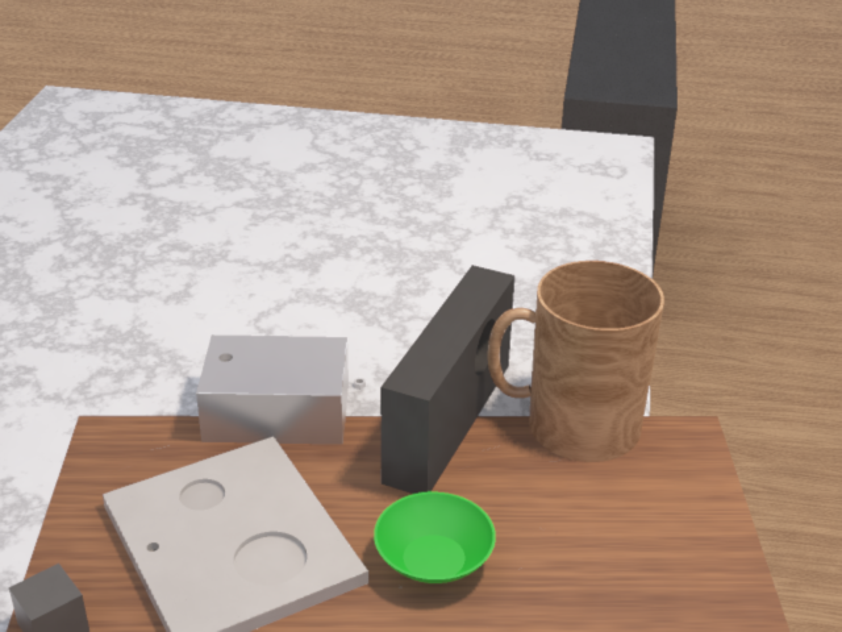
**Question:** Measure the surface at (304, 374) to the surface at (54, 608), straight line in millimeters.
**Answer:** 279 millimetres

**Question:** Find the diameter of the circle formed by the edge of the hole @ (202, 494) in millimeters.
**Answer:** 35 millimetres

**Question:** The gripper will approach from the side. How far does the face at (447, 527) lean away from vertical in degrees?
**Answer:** 45°

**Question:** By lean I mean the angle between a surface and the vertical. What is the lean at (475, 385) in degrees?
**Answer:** 0°

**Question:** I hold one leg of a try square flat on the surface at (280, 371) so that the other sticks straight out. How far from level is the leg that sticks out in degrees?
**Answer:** 90°

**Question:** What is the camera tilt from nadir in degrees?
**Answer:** 55°

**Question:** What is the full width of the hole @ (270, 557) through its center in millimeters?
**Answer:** 53 millimetres

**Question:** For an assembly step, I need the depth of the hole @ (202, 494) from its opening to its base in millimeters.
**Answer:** 4 millimetres

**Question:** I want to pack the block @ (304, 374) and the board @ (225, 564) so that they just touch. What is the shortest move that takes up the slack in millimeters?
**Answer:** 6 millimetres

